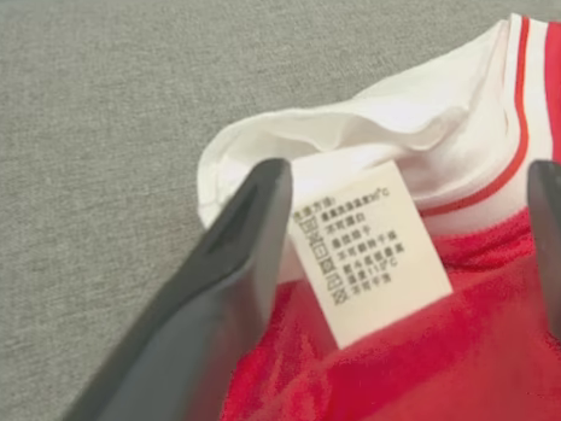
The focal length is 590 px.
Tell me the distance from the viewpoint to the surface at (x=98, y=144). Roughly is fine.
0.19 meters from the camera.

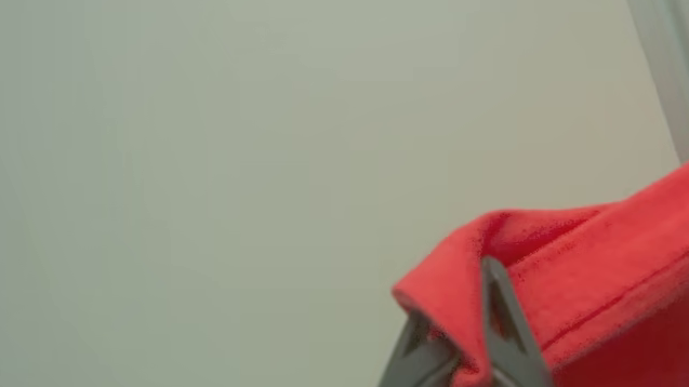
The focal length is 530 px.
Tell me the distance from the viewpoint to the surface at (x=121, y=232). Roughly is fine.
0.54 meters from the camera.

